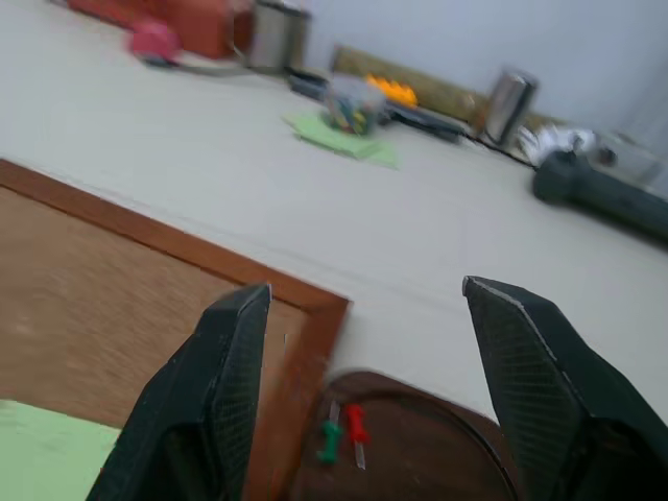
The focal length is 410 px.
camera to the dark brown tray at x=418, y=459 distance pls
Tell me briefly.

I'd say 15.8 cm.

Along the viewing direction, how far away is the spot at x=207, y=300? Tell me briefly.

The camera is 19.0 cm from the spot at x=207, y=300.

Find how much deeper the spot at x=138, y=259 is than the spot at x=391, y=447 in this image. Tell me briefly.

Roughly 3.9 cm farther from the camera.

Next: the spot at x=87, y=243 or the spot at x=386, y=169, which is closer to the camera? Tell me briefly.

The spot at x=87, y=243, I think.

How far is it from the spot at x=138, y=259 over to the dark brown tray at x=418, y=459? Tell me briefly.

~15.3 cm

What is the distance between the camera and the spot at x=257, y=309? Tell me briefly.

Depth: 8.9 cm.

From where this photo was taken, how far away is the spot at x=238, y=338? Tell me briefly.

7.5 cm.

